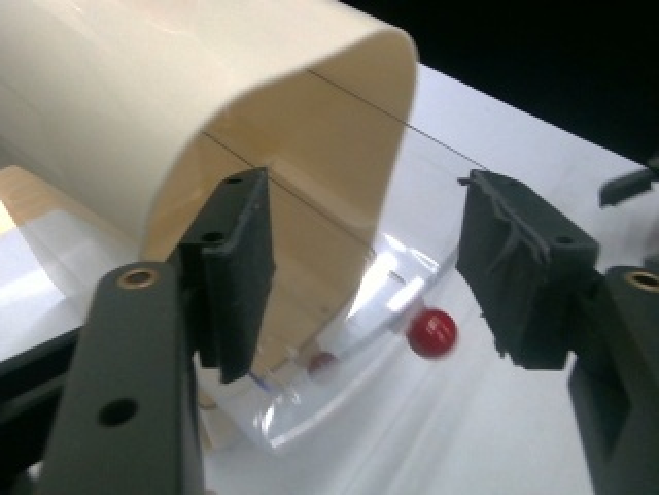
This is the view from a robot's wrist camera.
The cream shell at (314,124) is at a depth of twenty-three centimetres.
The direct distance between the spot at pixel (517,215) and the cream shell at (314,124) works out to fifteen centimetres.
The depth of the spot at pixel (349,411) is twenty-seven centimetres.
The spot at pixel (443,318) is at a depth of fifteen centimetres.
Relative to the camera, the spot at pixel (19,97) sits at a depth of thirteen centimetres.
